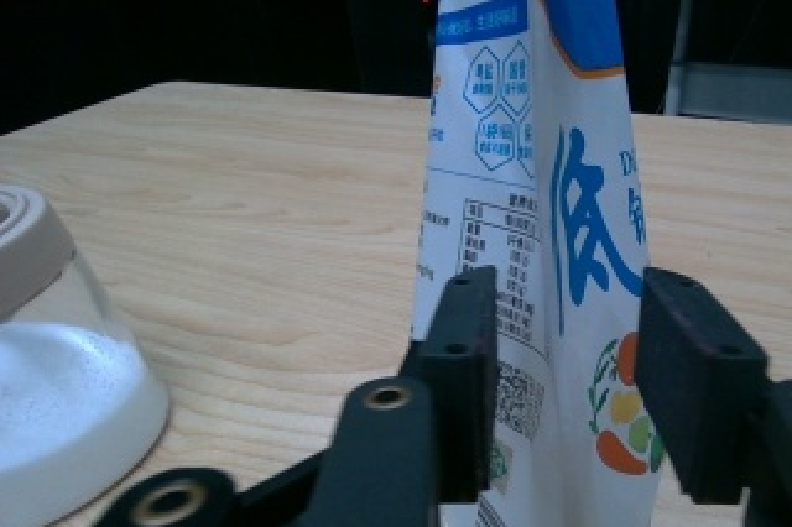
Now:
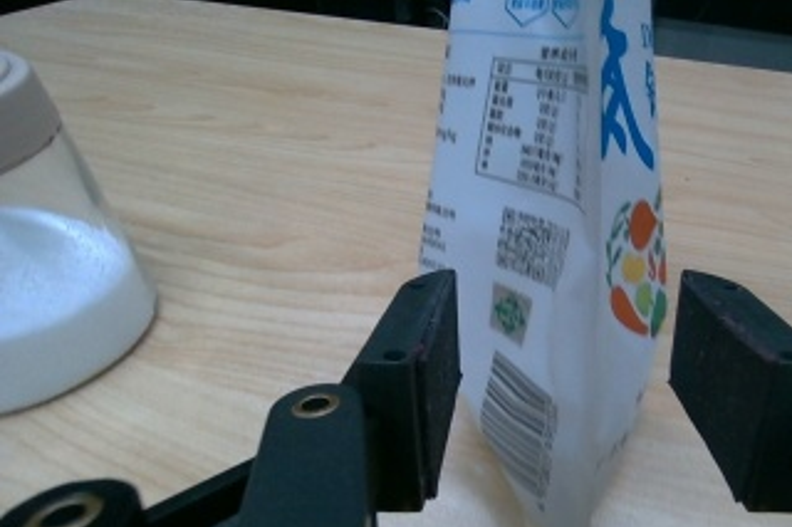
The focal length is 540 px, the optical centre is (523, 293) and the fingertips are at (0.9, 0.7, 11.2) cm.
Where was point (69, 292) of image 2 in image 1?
[78, 414]
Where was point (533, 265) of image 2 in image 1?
[511, 414]
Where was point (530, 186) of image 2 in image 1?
[506, 334]
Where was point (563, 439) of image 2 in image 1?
out of view
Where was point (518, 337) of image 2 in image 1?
[501, 486]
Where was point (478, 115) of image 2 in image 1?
[454, 254]
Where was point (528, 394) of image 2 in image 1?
out of view
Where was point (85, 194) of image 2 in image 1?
[96, 311]
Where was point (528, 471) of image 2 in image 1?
out of view
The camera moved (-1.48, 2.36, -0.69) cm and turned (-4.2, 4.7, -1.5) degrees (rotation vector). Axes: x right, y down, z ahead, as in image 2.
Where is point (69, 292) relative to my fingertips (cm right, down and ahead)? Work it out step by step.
In image 1: (78, 414)
Lens distortion: small
Without the rotation = (78, 414) rotated by (4.2, -4.7, 1.5) degrees = (2, 368)
Shift in y = 368 - 292 = 76 px
Pixels from centre = 368 - 293 = 75 px
Depth = (focal length · move down - pixels from centre · move ahead) / shift = (540 · 2.36 - 75 · (-0.69)) / 76 = (1274.4 - (-51.75)) / 76 = 1326.15 / 76 = 17.4 cm
Right of the camera ≈ -14.8 cm
Down from the camera ≈ 0.0 cm
From the fingertips = (right, down, depth) - fingertips = (-14.8, 0.0, 17.4) - (0.9, 0.7, 11.2) = (-15.7, -0.7, 6.2) cm
Between the fingers? no
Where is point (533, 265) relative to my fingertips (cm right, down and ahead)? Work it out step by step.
In image 1: (511, 414)
Lens distortion: small
Without the rotation = (511, 414) rotated by (4.2, -4.7, 1.5) degrees = (464, 373)
Shift in y = 373 - 265 = 108 px
Pixels from centre = 373 - 293 = 80 px
Depth = (focal length · move down - pixels from centre · move ahead) / shift = (540 · 2.36 - 80 · (-0.69)) / 108 = (1274.4 - (-55.2)) / 108 = 1329.6 / 108 = 12.3 cm
Right of the camera = (x - centre x) · depth / focal length = (533 - 523) · 12.3 / 540 = 0.2 cm
Down from the camera = (y - centre y) · depth / focal length = (265 - 293) · 12.3 / 540 = -0.6 cm
From the fingertips = (right, down, depth) - fingertips = (0.2, -0.6, 12.3) - (0.9, 0.7, 11.2) = (-0.7, -1.3, 1.1) cm
Between the fingers? maybe
